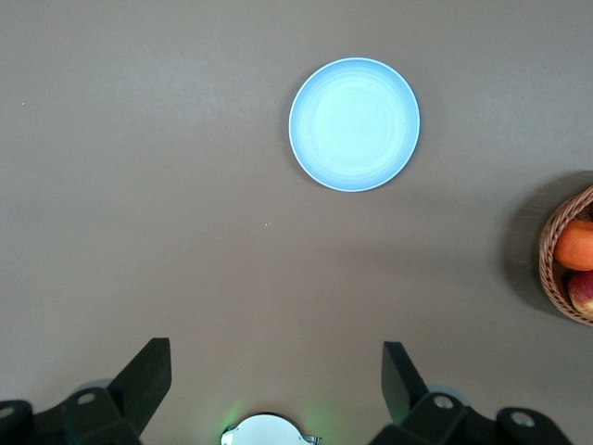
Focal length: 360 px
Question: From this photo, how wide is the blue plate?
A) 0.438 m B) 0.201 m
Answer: B

